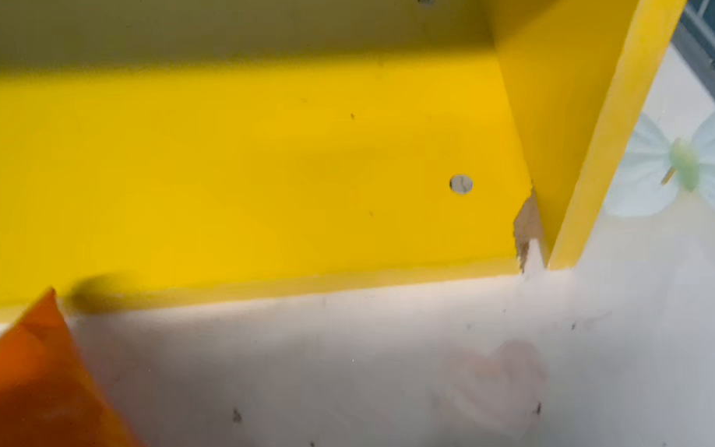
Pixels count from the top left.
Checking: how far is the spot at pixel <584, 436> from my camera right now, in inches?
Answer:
6.7 in or so.
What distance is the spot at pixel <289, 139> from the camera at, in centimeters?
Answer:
Around 24.0 cm.
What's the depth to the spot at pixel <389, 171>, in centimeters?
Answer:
About 22.5 cm.
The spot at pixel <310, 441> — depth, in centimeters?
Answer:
Somewhere near 17.9 cm.
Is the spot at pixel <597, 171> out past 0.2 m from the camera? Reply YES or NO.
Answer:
NO
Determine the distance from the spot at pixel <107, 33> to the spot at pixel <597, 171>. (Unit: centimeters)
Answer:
Somewhere around 25.4 cm.
